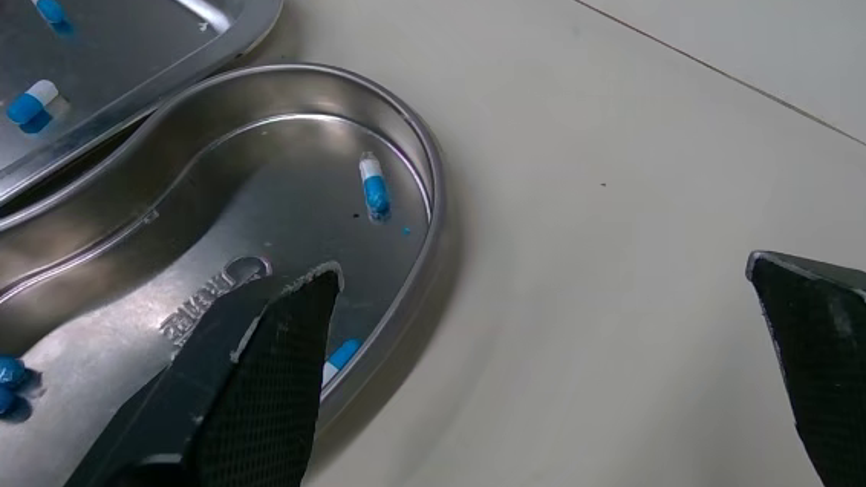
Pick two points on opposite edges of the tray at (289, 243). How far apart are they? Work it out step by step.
Physical span ≈ 13.3 cm
Edges: (18, 354), (443, 181)
Span in the image = √((443 - 18)² + (354 - 181)²) = 459 px
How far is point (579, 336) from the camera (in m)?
0.176
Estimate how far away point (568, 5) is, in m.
0.267
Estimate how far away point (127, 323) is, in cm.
17.7
